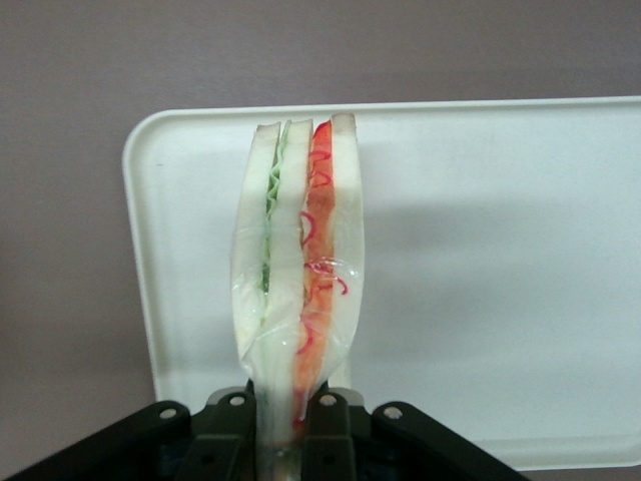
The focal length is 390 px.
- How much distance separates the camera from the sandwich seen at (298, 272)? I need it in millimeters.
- 135 mm
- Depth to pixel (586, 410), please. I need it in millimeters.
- 292 mm
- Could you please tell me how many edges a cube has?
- A cube has twelve edges.
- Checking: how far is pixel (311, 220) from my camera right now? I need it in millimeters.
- 143 mm
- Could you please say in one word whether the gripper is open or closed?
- Closed
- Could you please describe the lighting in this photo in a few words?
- Dim, soft and fairly even.
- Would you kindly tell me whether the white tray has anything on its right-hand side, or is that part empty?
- The right-hand side of the white tray is empty.
